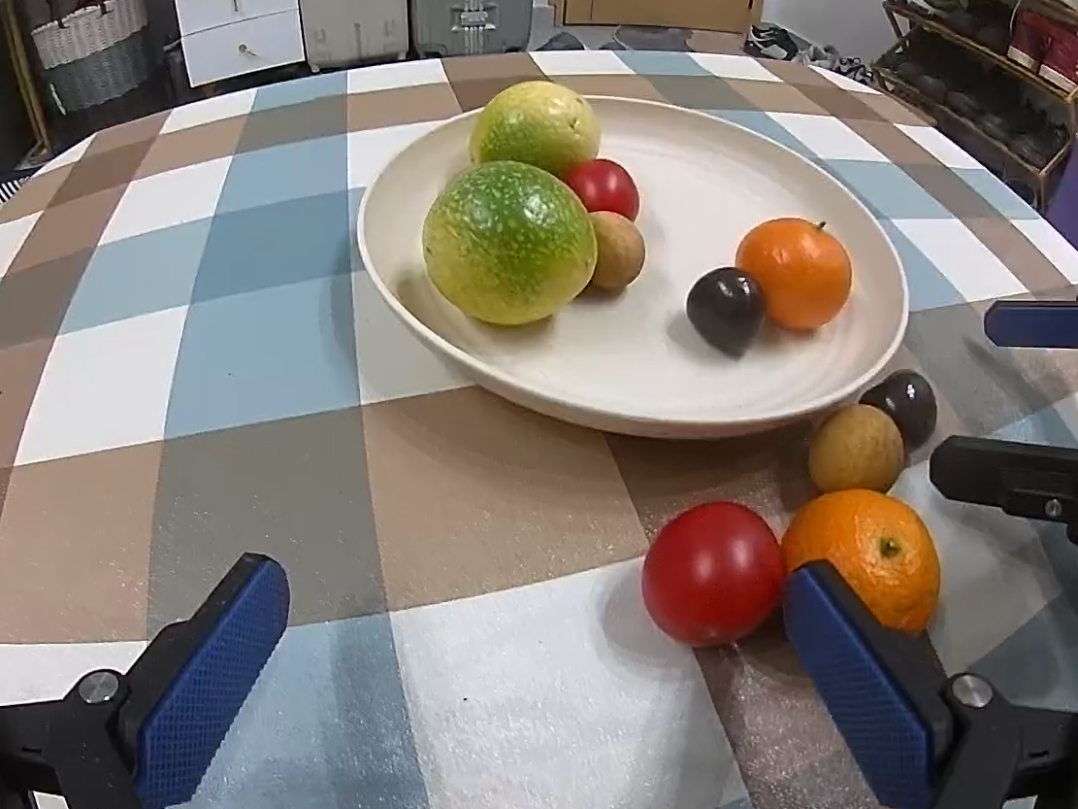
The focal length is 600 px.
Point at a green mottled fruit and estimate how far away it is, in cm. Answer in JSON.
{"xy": [506, 236], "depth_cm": 18.2}
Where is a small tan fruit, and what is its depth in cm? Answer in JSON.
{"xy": [856, 451], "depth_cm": 15.4}
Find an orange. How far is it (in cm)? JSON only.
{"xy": [867, 534], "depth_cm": 12.5}
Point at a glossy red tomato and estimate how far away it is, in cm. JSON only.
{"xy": [716, 565], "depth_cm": 12.8}
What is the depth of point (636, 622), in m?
0.15
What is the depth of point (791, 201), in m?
0.27
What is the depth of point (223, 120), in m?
0.35
